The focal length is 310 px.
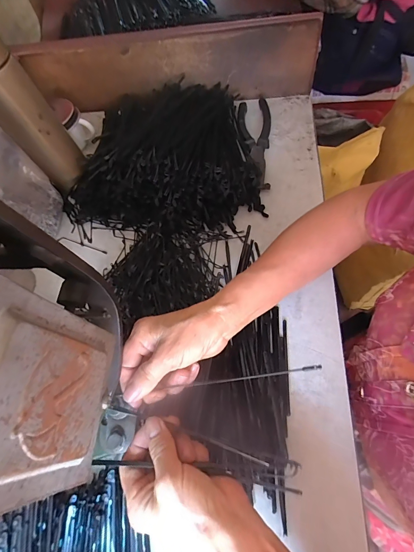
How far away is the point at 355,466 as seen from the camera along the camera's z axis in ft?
0.978

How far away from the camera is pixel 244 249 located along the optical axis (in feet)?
1.357

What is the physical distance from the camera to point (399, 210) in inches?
10.82

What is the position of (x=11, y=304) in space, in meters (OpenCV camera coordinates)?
(-0.085, 0.012, 0.141)

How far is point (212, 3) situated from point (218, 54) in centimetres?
30.7

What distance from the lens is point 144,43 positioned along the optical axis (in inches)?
17.77

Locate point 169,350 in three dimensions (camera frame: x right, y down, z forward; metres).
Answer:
(-0.030, 0.062, 0.265)

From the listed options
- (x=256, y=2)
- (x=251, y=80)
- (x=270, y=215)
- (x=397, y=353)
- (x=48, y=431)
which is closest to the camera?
(x=48, y=431)

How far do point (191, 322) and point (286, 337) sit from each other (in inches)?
5.41

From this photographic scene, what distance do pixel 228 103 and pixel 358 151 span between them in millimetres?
299

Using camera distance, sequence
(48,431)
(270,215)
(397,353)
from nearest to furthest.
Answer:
(48,431)
(397,353)
(270,215)

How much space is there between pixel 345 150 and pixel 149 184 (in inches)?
16.99

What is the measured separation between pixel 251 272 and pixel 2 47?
0.352 m

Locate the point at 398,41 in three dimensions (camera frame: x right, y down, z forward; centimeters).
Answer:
(46.5, -56.7, 68.5)

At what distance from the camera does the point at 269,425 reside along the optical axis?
1.048 ft

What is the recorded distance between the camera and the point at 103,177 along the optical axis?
43.2cm

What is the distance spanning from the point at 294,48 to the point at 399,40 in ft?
1.553

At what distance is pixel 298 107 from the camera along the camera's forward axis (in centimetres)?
48.7

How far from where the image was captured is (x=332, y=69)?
75.4cm

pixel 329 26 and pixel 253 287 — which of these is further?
pixel 329 26

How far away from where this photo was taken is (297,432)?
0.317 metres

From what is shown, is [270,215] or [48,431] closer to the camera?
[48,431]

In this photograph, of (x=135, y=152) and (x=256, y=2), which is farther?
(x=256, y=2)
